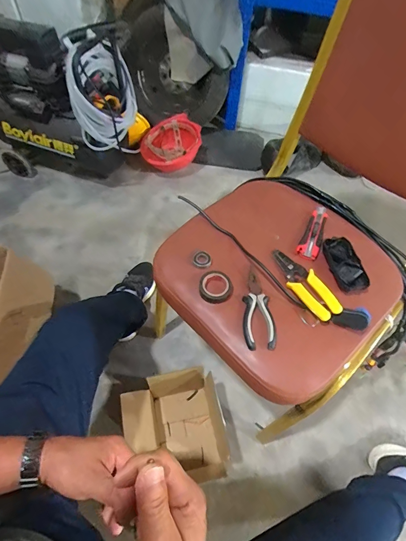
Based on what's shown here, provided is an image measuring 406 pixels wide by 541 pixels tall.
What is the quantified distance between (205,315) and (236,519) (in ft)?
1.863

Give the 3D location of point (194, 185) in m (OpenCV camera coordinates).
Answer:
(-0.035, -0.339, 1.315)

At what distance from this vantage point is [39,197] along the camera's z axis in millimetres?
1224

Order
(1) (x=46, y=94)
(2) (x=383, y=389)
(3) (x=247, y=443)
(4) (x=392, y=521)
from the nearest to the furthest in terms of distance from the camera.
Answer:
(4) (x=392, y=521), (3) (x=247, y=443), (2) (x=383, y=389), (1) (x=46, y=94)

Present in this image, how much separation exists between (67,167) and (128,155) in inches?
10.97

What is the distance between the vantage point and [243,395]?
89.7 cm

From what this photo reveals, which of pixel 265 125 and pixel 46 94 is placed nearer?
pixel 46 94

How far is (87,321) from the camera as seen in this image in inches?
23.33

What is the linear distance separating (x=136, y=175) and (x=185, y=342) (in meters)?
0.717

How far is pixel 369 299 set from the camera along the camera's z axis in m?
0.576

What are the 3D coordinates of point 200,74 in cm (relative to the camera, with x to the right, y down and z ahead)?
(-1.2, -79.9, 134.4)

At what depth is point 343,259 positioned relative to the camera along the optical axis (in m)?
0.596

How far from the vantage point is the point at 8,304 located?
0.723 m

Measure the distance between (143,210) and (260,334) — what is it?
86.8cm

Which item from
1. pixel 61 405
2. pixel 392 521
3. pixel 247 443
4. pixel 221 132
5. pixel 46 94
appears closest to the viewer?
pixel 61 405

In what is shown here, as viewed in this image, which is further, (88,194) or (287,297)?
(88,194)

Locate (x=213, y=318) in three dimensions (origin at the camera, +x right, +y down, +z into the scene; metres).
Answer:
(0.017, 0.080, 0.543)

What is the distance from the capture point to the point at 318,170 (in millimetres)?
1333

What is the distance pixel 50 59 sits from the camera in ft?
3.205

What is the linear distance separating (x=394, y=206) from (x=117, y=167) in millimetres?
1032

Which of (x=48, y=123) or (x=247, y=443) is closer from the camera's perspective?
(x=247, y=443)

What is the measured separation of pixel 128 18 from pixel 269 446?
1607 mm

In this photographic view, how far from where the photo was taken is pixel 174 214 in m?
1.238
